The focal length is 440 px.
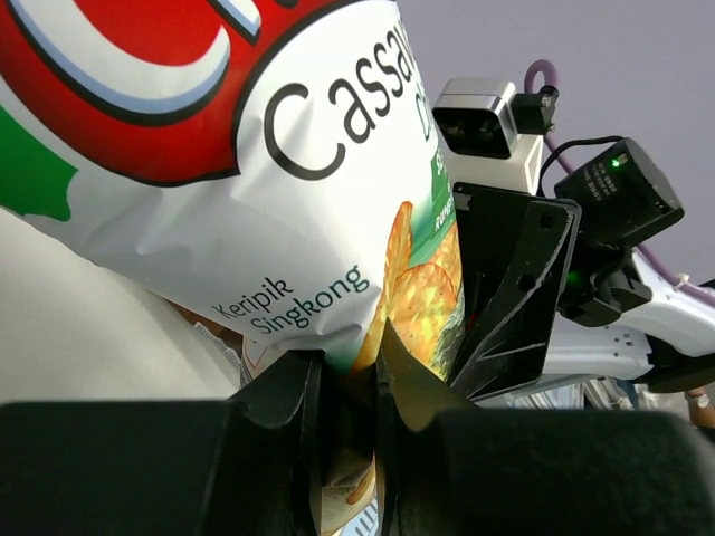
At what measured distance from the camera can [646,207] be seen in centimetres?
26.1

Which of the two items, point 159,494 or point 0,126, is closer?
point 159,494

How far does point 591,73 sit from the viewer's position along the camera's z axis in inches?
24.09

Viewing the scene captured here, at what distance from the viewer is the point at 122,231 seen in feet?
0.251

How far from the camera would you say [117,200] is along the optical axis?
7.3cm

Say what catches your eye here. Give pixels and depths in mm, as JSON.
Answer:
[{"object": "light-green Chuba chips bag", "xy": [223, 169], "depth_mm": 75}]

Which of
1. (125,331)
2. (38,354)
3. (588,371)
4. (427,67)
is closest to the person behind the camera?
(38,354)

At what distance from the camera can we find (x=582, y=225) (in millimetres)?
285

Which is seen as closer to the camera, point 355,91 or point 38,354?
point 355,91

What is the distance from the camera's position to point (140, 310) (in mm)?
383

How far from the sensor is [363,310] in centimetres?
9.3

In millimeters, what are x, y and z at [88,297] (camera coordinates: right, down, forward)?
(-223, 21, 357)

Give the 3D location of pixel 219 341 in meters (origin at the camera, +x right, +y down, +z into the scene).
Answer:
(-0.129, 0.064, 0.400)

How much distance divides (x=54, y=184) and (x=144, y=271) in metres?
0.021

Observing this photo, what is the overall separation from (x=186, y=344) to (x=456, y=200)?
0.922ft

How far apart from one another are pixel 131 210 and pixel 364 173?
0.143ft

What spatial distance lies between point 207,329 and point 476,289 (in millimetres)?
256

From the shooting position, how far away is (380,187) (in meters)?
0.092
